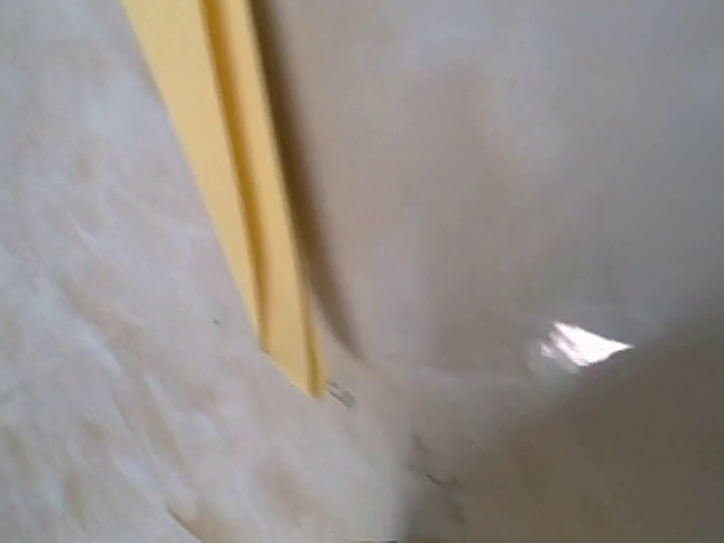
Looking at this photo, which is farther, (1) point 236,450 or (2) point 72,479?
(2) point 72,479

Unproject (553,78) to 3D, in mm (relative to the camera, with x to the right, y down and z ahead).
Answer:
(16, -16, 64)

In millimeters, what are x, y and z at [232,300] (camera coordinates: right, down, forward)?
(-18, 4, 108)

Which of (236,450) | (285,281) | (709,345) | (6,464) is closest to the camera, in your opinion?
(709,345)

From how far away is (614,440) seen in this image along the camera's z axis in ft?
0.225

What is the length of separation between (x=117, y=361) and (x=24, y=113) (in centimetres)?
4.9

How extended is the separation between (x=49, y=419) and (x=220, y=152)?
0.108 meters

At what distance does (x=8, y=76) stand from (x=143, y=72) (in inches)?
1.93

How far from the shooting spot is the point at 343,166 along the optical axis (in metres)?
0.086

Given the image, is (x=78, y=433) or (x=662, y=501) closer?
(x=662, y=501)

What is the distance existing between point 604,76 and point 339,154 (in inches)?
1.30

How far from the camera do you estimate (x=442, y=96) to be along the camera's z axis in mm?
73

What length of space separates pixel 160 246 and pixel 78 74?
32mm

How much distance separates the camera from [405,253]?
0.082 m

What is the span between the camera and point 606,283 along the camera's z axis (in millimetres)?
65

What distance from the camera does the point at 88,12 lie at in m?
0.118

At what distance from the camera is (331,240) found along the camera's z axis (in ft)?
0.295

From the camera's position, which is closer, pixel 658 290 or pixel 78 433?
pixel 658 290

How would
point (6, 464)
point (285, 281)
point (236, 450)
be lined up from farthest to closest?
point (6, 464) → point (236, 450) → point (285, 281)

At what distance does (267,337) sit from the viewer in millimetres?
100

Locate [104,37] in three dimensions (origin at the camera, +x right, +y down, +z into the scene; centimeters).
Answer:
(-3.8, -3.5, 11.6)

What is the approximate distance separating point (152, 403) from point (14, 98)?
63mm

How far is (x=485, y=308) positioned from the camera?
0.248 ft
